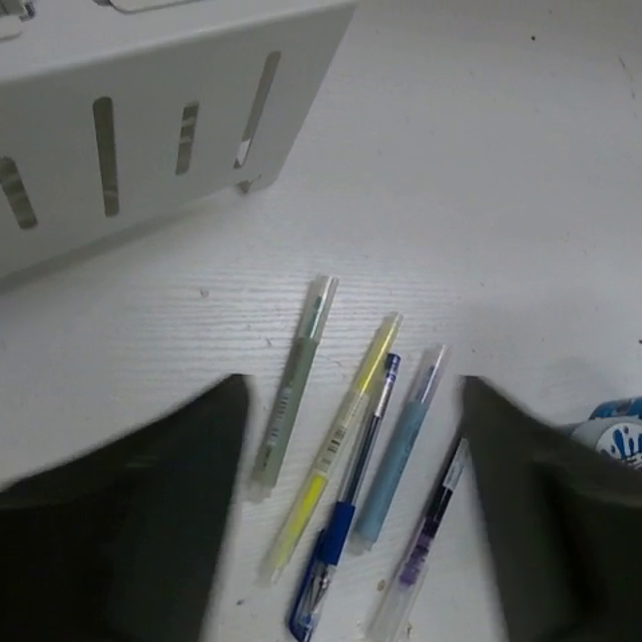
### How far must the jaws travel forward to reach the level of the blue pen @ x=372, y=518? Reply in plain English.
Along where the gripper points, the separation between its tips and the blue pen @ x=372, y=518 is 1.1 centimeters.

### I need to line up with the yellow-green pen @ x=351, y=413. How far sideways? Reply in plain English.
The left/right displacement of the yellow-green pen @ x=351, y=413 relative to the tool tip is 0.6 centimeters to the left.

### Does the end effector need a leftward or rightward shift to align with the white organizer @ x=95, y=117? Reply in plain English.
From the hand's current position, the white organizer @ x=95, y=117 is to the left.

### what's the forward distance to the white organizer @ x=95, y=117 from the fingertips along the approach axis
Reply in plain English.
The gripper's remaining advance to be level with the white organizer @ x=95, y=117 is 6.8 centimeters.

